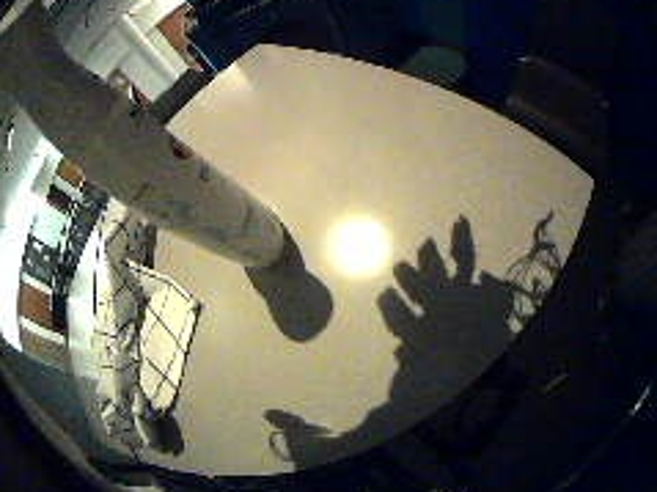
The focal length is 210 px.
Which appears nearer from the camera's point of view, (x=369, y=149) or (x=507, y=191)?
(x=507, y=191)

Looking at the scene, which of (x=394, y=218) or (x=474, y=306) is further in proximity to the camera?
(x=394, y=218)

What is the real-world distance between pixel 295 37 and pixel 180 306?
174.8 cm

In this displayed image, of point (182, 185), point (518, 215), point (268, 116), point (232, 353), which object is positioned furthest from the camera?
point (268, 116)

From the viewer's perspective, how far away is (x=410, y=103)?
0.177 metres

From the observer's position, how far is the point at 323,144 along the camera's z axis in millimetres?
205

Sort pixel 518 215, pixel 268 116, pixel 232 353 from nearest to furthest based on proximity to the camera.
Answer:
pixel 518 215, pixel 232 353, pixel 268 116

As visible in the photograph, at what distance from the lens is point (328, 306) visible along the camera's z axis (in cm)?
16.0

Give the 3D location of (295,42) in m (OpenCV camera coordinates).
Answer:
(-0.261, -1.473, 1.033)

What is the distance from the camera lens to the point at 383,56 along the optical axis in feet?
2.736

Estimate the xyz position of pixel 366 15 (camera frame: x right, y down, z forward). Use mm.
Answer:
(200, -1129, 598)

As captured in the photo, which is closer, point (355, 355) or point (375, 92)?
point (355, 355)

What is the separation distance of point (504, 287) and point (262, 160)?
27.2 cm

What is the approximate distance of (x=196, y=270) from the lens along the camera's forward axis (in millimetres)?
224

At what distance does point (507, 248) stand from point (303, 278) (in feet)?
0.519

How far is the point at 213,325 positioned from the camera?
0.195 meters

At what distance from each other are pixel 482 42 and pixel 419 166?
1287 millimetres

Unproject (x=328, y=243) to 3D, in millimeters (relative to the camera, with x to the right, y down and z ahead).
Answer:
(0, -2, 173)

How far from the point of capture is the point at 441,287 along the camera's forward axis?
0.134 metres

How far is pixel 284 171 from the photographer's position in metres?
0.213

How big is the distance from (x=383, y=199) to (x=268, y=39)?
220.9cm

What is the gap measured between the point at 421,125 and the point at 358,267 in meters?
0.148

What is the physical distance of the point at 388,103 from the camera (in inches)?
7.37
